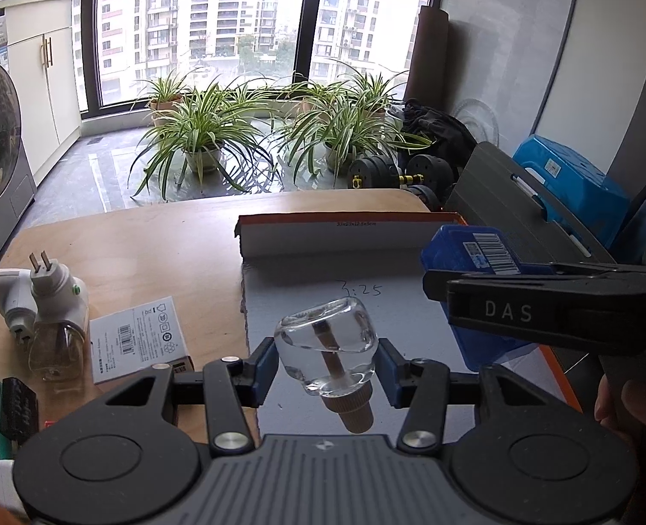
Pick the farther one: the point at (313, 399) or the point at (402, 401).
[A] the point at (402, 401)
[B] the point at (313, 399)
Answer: B
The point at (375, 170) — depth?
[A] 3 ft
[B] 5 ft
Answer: A
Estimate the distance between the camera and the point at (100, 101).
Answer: 4 ft
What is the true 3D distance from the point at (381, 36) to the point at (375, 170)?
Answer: 4 ft
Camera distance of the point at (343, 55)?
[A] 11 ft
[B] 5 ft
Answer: B
